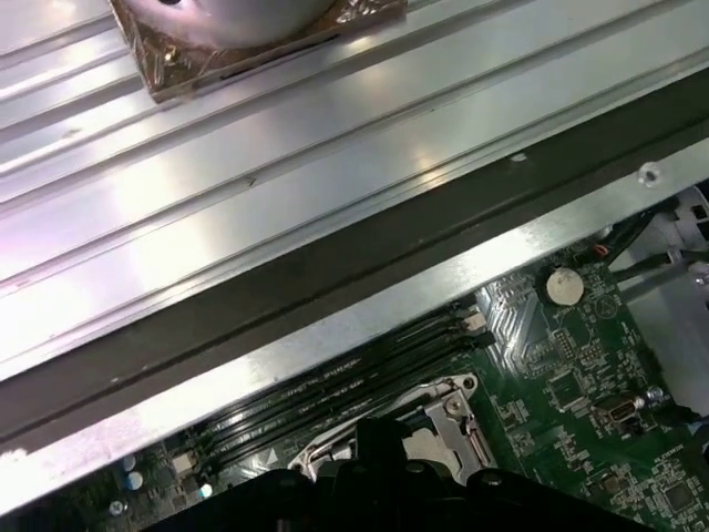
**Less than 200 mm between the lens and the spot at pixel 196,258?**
No

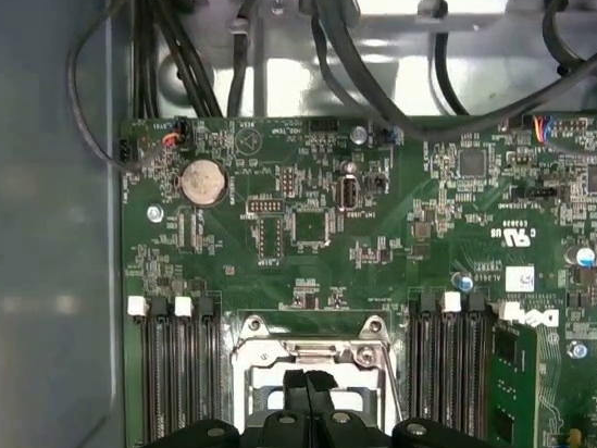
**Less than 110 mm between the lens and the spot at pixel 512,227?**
No

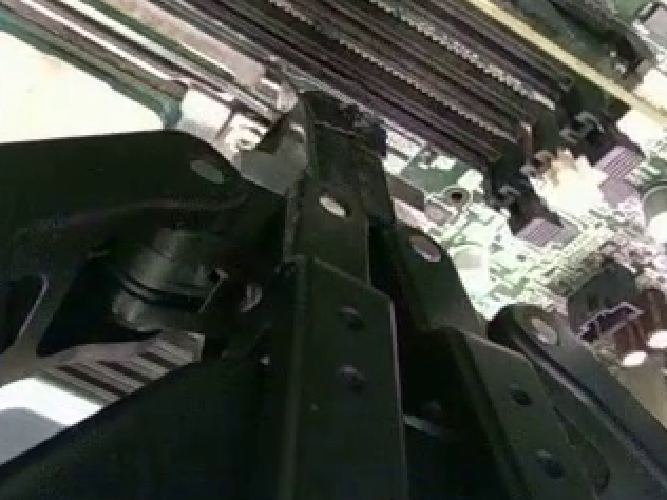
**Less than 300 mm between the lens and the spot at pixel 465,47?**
Yes

